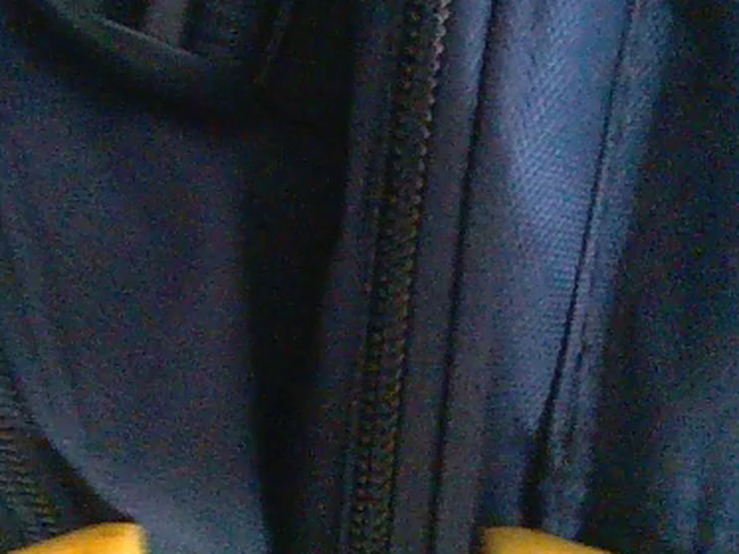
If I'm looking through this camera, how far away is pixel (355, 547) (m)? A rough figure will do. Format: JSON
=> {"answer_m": 0.09}
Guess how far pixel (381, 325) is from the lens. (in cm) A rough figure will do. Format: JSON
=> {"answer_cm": 8}
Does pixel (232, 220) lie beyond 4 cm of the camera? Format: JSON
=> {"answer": true}
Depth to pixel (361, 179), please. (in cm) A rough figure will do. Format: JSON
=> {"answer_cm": 8}
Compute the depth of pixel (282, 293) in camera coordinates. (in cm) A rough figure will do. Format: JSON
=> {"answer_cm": 10}
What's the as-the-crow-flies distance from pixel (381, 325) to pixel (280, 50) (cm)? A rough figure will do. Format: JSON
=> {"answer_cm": 4}
